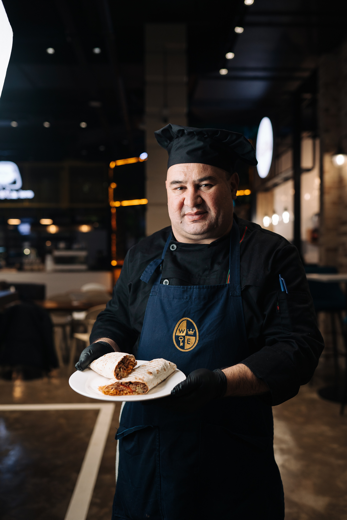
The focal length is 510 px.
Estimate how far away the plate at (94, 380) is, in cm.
109.2
